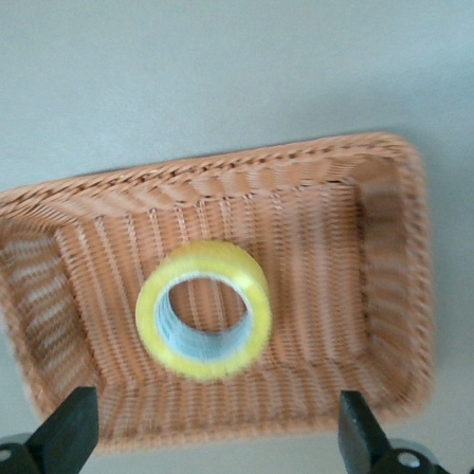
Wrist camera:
physical length of the basket (metres) = 0.344
spatial distance the tape at (205, 309) to the basket at (370, 212) (metres) = 0.174
depth reading for the tape (metres) = 0.390
